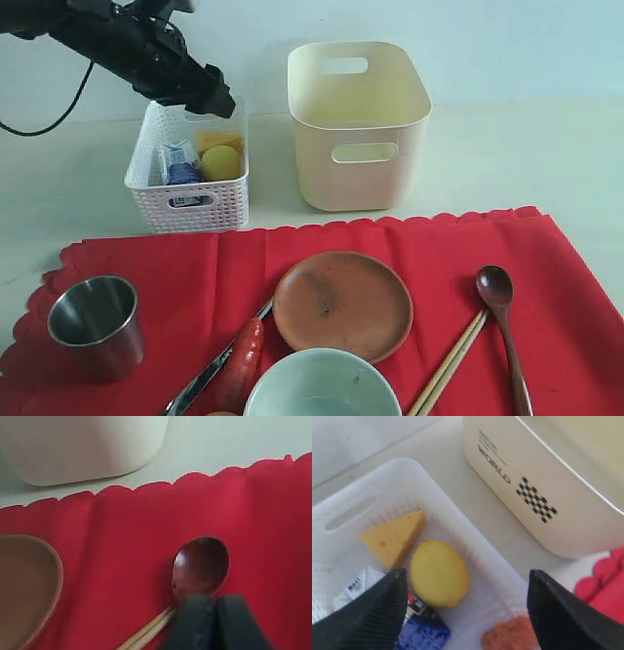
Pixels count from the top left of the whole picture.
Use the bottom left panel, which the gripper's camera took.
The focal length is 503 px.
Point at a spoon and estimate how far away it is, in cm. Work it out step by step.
Location: (201, 565)
Endpoints: (172, 570), (228, 570)
Size in the image = 228 − 172 = 56 px
Actual size ≈ 4.0 cm
Distance = focal length × actual size ÷ size in the image = 503 × 4.0 ÷ 56 = 35.9 cm
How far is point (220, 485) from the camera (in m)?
0.428
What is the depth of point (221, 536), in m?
0.379
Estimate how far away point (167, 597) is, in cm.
34.7
